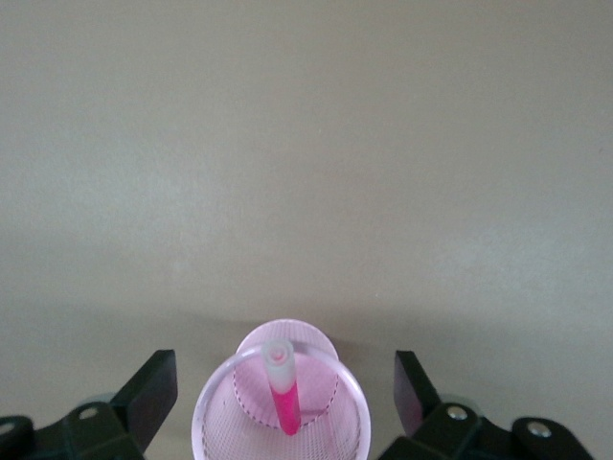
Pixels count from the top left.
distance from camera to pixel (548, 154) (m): 0.305
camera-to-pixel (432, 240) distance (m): 0.296
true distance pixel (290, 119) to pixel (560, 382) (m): 0.300
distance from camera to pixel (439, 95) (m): 0.305
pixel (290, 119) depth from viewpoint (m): 0.299
